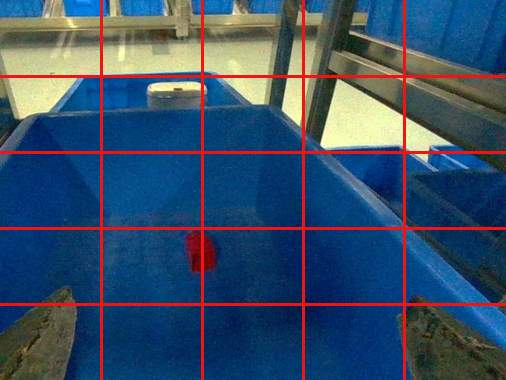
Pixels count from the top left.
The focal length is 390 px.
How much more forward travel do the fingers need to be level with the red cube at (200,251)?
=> around 337 mm
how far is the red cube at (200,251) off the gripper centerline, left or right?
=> 19 mm left
